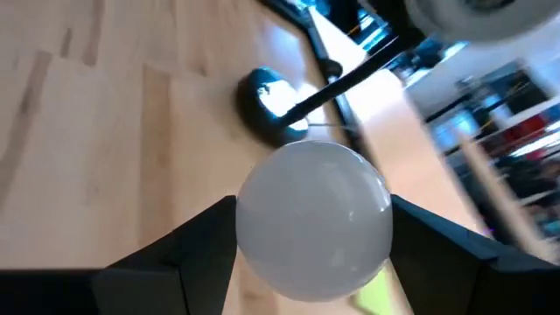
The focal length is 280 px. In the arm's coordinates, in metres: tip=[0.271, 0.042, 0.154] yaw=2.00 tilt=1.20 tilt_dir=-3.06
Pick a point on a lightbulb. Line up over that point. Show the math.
Lightbulb: at (312, 218)
Where the gripper would land: (312, 207)
Error right in the picture ≈ -0.009 m
Error up in the picture ≈ -0.011 m
Picture right, in the arm's axes = (cos(yaw), sin(yaw)) = (cos(2.00), sin(2.00)) = (-0.416, 0.909)
Picture up, in the arm's axes = (-sin(yaw), cos(yaw)) = (-0.909, -0.416)
Move = error right × picture right + error up × picture up = -0.009 × (-0.416, 0.909) + (-0.011) × (-0.909, -0.416) = (0.014, -0.004) m
New position = tip + move = (0.271, 0.042) + (0.014, -0.004) = (0.285, 0.038) m
Distance to move = √(0.014² + (-0.004)²) = 0.015 m
Lined up before moving (within 0.02 m)? 0.015 < 0.02, so yes
